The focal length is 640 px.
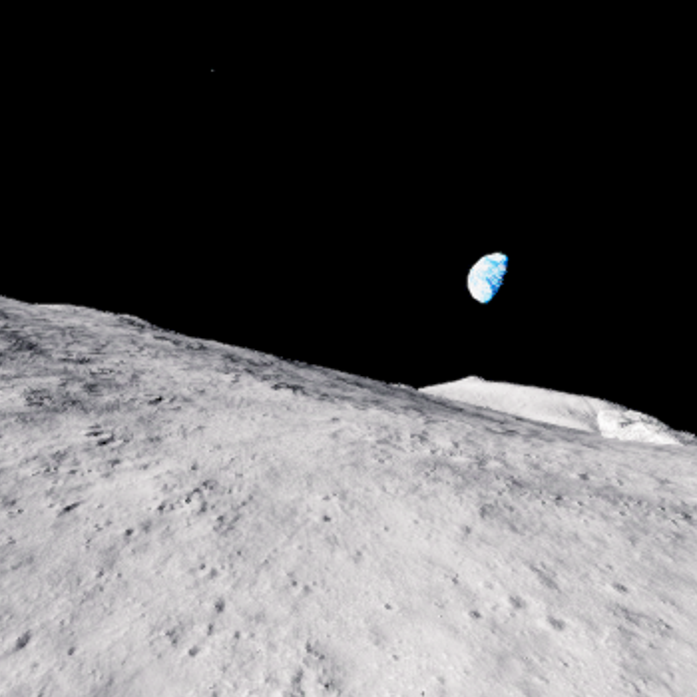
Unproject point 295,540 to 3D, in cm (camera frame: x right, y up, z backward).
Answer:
(-111, -421, -1558)

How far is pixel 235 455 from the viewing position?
2259 cm

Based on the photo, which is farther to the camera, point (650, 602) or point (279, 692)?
point (650, 602)

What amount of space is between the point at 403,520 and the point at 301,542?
10.0ft

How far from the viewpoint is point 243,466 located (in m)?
21.2

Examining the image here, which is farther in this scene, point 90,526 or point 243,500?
point 243,500

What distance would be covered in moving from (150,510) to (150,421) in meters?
10.1

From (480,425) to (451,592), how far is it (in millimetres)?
27908

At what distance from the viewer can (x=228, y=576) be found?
44.8 ft

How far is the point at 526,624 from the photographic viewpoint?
478 inches

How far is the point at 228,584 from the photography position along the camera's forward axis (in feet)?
43.7

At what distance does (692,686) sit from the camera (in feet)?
33.8

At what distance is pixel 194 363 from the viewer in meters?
54.1

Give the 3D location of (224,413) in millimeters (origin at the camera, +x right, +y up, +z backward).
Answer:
(-5464, -2678, -30229)

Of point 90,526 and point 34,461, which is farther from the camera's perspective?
point 34,461

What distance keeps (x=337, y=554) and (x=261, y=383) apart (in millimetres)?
34365

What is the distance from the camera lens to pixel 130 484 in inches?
724

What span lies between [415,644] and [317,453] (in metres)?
12.9

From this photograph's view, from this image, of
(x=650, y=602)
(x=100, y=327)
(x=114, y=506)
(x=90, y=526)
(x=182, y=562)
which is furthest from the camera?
(x=100, y=327)

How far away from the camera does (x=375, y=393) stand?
7270cm

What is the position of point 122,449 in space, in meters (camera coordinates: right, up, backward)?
(-7.06, -2.99, -21.74)

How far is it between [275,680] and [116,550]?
543 cm

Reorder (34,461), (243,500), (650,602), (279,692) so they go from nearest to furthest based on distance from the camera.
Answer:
(279,692) < (650,602) < (243,500) < (34,461)
